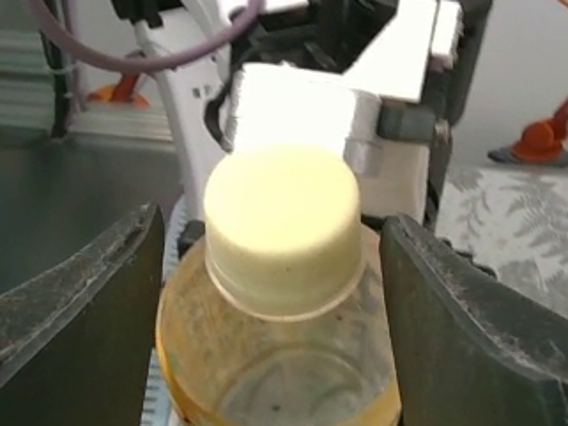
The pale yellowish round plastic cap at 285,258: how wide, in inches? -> Approximately 1.1 in
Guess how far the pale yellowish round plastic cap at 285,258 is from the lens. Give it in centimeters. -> Approximately 11.8 cm
